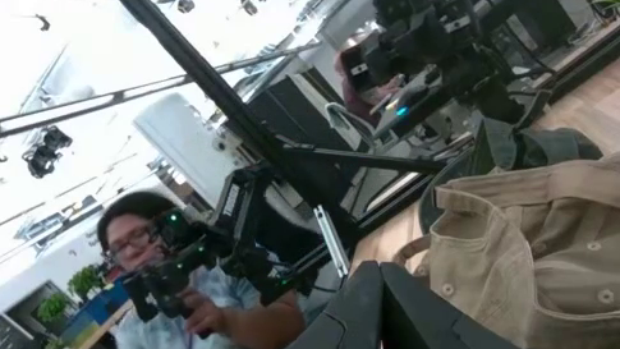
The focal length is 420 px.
range to the tan hat from gripper tips:
267 mm
